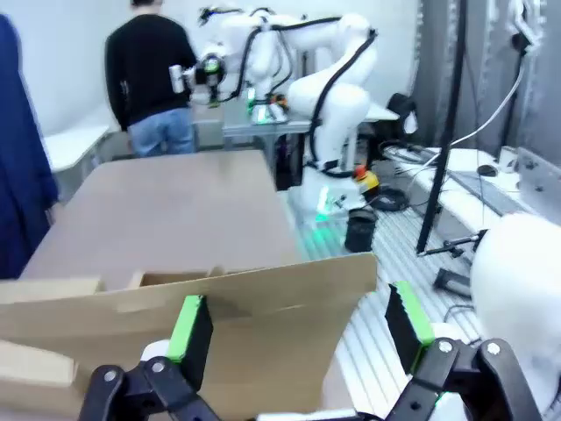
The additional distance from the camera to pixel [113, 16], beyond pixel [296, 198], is 162.2 cm.
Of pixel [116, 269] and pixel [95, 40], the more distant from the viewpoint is pixel [95, 40].
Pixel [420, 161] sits 110.2 cm from the camera.
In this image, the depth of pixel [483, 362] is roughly 7.4 cm.
